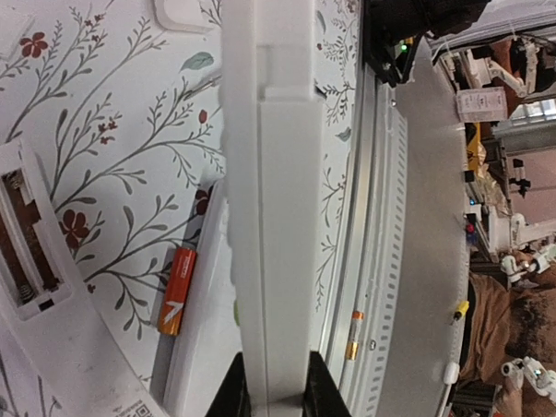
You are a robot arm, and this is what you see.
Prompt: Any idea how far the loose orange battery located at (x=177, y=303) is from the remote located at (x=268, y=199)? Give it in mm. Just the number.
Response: 113

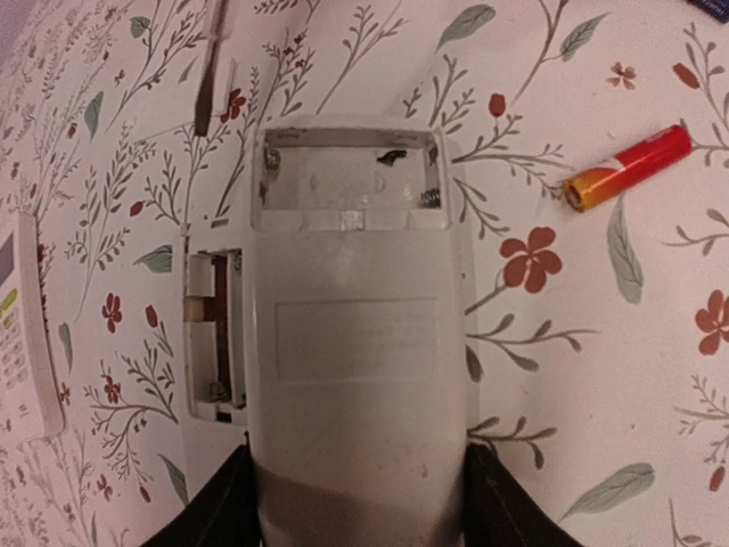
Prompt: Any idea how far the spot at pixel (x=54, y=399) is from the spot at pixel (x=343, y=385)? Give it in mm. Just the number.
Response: 187

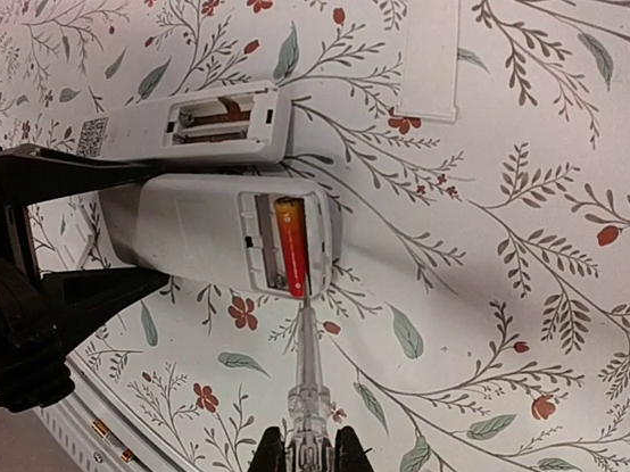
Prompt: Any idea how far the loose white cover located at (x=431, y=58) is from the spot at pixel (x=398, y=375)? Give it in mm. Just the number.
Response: 143

